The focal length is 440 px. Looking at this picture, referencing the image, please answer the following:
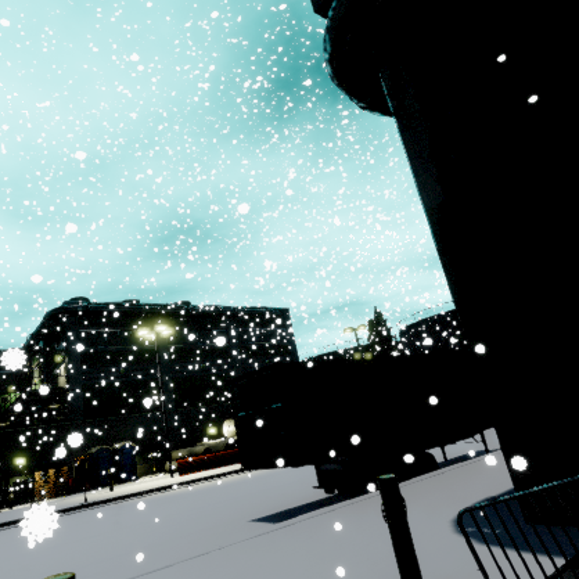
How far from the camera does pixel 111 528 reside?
13.3 metres

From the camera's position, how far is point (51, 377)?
38430 mm

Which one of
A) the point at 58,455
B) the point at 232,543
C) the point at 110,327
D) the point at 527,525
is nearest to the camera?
the point at 58,455

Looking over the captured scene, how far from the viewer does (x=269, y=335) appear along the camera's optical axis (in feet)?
161

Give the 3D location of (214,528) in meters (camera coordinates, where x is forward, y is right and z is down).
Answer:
(10.89, -1.97, 6.08)

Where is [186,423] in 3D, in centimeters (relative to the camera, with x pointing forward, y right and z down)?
(3879, -952, 1221)

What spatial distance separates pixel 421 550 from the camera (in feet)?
19.7

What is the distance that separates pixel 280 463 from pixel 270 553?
7.98ft

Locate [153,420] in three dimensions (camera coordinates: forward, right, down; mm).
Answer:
(36867, -11981, 11471)

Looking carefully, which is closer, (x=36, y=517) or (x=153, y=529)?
(x=36, y=517)

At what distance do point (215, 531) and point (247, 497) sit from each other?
501 centimetres

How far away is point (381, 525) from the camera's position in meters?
7.63

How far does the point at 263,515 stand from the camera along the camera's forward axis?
11.5 metres

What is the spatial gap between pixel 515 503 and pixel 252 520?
6257 millimetres

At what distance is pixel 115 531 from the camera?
12.7 metres

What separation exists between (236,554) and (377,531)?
7.61 feet

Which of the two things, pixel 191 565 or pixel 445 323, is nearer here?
pixel 191 565

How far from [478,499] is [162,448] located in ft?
109

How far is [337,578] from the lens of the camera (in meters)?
5.35

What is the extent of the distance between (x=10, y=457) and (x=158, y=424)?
1159 centimetres

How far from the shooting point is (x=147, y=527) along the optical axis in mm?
12522

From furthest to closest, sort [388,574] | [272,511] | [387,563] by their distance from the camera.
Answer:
[272,511] > [387,563] > [388,574]

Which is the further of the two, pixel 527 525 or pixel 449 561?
pixel 527 525
